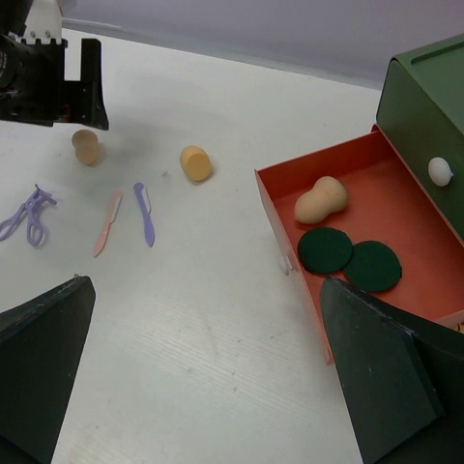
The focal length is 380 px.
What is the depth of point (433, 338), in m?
0.08
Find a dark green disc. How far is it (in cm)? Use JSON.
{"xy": [325, 246], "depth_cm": 37.4}
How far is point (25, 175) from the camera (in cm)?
60.0
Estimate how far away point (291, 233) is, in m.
0.40
